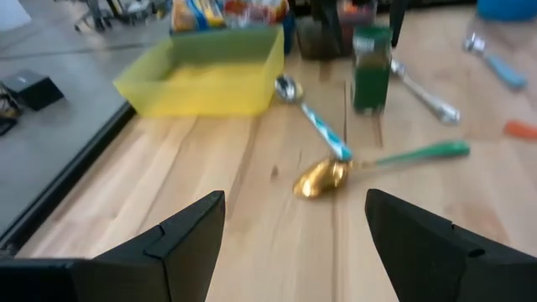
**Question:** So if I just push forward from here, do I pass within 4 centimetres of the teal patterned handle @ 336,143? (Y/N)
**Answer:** N.

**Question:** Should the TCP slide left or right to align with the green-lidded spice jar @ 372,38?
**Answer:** Right.

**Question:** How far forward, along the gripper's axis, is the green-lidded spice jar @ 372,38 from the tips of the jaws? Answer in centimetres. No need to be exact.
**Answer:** Approx. 23 centimetres.

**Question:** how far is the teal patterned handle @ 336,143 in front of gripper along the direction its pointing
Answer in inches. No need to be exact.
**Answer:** Approx. 8 inches.

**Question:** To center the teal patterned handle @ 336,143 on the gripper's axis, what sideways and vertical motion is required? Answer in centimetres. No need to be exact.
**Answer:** Right by 7 centimetres and down by 4 centimetres.

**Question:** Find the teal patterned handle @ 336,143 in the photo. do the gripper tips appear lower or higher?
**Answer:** Lower.

